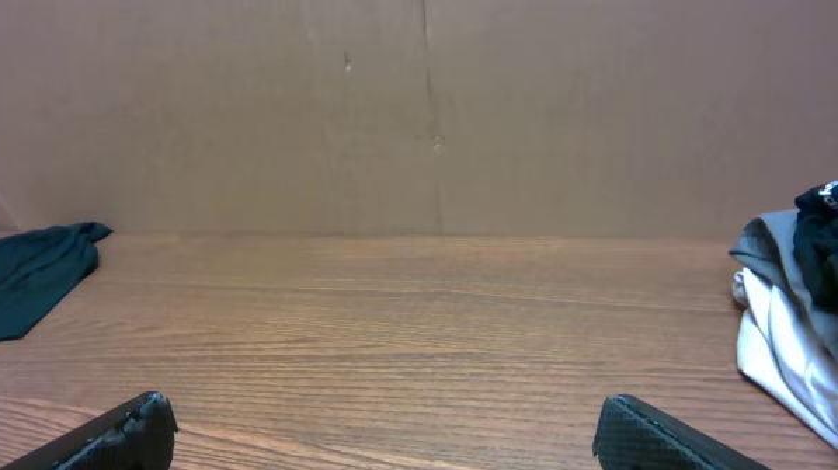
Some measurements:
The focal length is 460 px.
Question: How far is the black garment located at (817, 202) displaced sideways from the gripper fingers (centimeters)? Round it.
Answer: 33cm right.

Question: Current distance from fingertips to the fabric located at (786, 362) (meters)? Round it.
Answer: 0.36m.

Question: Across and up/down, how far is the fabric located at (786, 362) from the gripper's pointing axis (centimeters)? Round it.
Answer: 28cm right, then 13cm down.

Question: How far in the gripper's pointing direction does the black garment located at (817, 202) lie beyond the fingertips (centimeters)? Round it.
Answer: 26cm.

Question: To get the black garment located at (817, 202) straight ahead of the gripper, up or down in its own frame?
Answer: Down.

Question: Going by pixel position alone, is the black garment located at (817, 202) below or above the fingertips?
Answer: Above.

